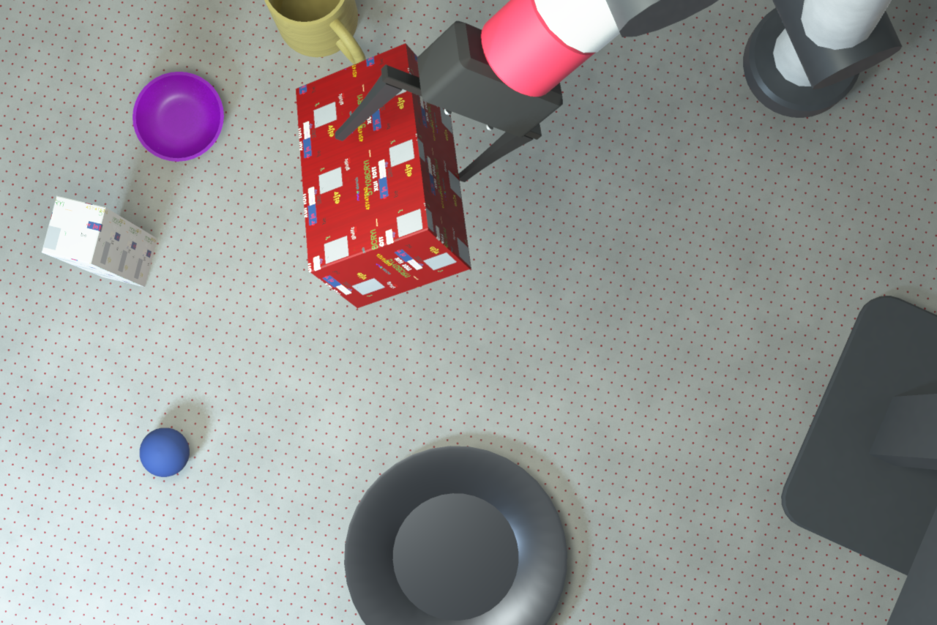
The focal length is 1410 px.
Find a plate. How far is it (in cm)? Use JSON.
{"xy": [455, 544], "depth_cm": 122.8}
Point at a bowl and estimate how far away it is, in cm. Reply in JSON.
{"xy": [178, 116], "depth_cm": 125.8}
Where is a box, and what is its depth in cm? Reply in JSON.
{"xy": [99, 241], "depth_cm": 107.8}
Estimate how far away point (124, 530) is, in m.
1.23
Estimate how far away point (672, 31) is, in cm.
126.9
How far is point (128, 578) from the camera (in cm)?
123.0
